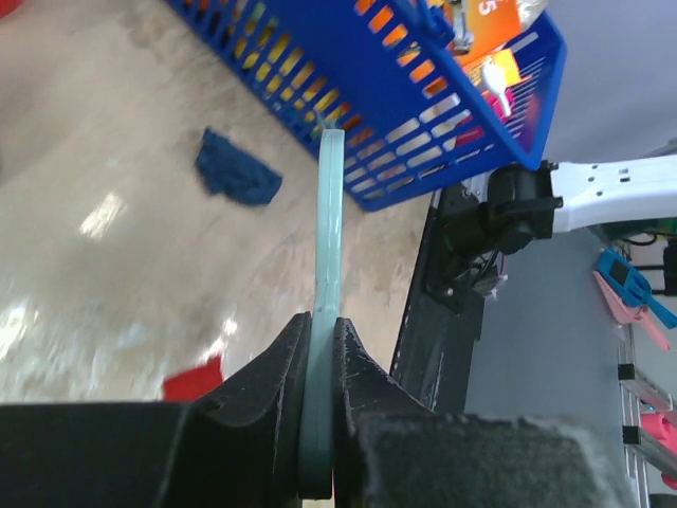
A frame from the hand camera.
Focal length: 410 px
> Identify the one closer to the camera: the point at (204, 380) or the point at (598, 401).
the point at (204, 380)
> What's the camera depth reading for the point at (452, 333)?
0.51 m
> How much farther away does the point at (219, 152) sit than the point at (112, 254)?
0.06 m
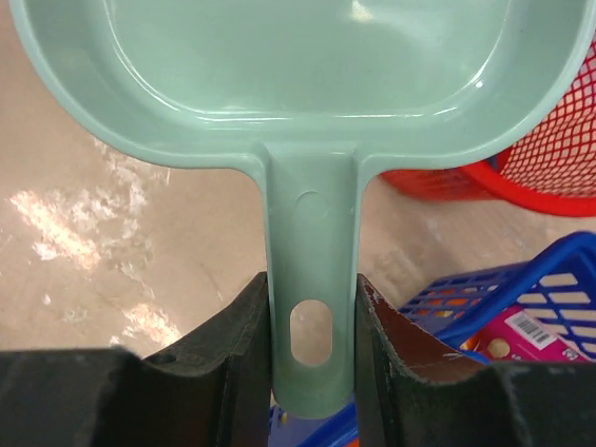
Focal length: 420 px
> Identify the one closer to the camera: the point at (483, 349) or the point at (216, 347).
the point at (216, 347)
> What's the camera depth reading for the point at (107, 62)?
0.12 m
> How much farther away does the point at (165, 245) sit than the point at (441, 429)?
0.38 m
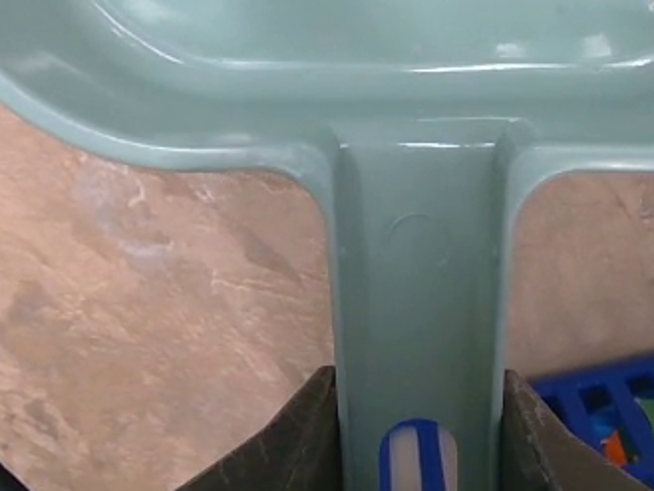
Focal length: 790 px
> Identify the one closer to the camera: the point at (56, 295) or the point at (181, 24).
the point at (181, 24)
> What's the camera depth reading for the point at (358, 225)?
0.11 m
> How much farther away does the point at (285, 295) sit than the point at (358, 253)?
0.12 m
